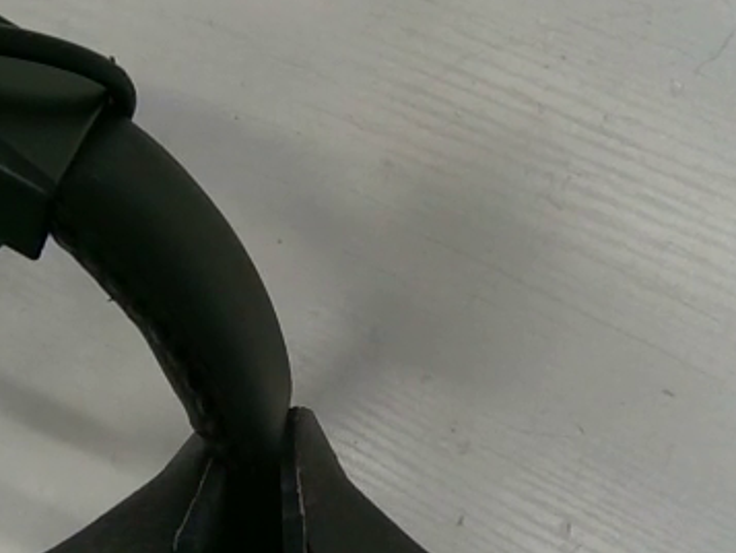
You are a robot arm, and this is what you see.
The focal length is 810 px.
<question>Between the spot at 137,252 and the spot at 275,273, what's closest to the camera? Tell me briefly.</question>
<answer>The spot at 137,252 is closer to the camera.</answer>
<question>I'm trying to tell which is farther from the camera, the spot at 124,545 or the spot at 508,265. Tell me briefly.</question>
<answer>I'd go with the spot at 508,265.</answer>
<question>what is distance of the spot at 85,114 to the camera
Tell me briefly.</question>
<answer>Maybe 96mm.</answer>
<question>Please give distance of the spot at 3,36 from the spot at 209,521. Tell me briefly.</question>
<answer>Estimated: 62mm.</answer>
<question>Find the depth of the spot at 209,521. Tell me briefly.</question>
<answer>Depth: 96mm.</answer>
